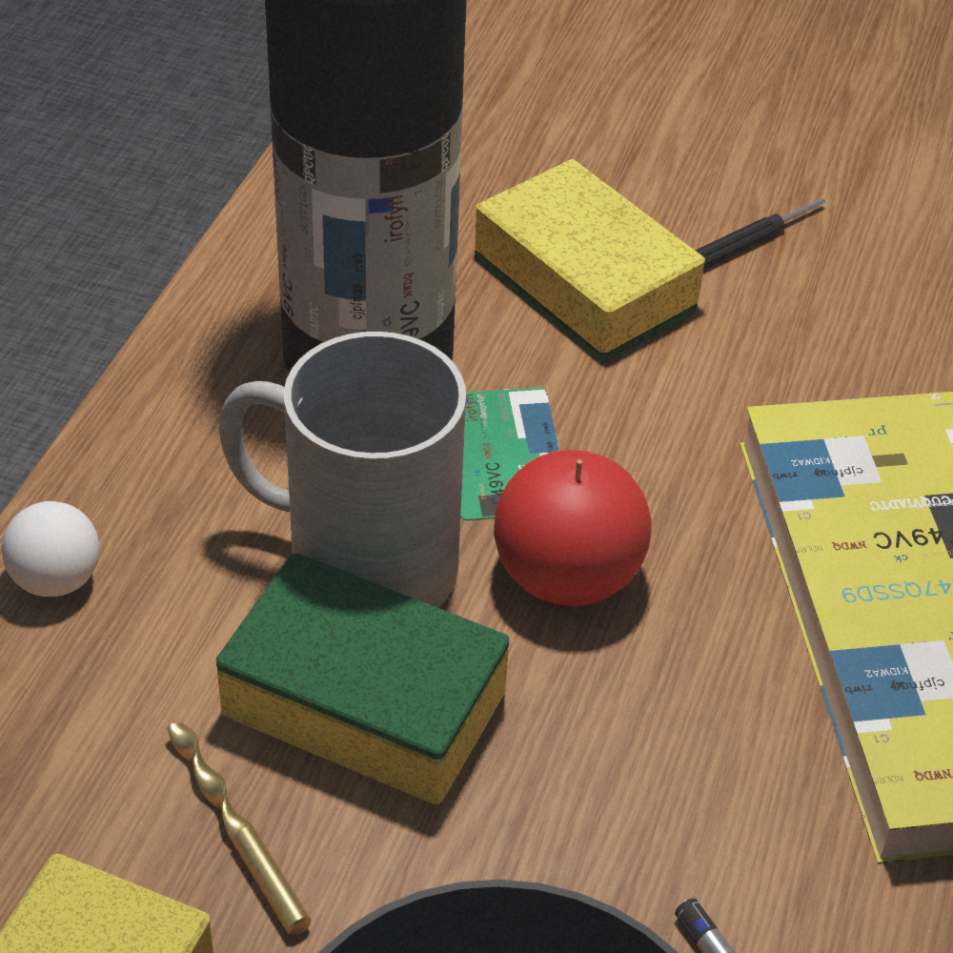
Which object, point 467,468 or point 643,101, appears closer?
point 467,468

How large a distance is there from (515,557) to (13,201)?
4.827ft

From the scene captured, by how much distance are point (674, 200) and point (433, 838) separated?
0.443 metres

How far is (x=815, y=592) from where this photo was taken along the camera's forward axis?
842mm

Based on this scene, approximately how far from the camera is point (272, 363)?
96.9 centimetres

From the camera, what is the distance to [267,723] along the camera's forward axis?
802 mm

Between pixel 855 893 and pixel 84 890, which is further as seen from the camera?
pixel 855 893

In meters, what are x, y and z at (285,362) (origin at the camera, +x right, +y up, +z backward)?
(-0.097, 0.058, -0.967)

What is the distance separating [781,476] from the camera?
2.923 feet

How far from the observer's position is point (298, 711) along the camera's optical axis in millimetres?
784

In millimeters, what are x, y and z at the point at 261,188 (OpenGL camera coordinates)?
(-121, 162, -1067)

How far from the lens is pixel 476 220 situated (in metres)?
1.010

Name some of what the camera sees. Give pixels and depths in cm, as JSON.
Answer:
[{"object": "sponge", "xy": [588, 259], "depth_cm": 97.5}]

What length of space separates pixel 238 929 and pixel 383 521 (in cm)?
17.7

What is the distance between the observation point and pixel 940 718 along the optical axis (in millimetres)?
797

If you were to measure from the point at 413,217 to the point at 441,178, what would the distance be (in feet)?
0.072

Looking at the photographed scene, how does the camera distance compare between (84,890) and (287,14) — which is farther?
(287,14)

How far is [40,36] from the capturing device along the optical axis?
7.818 ft
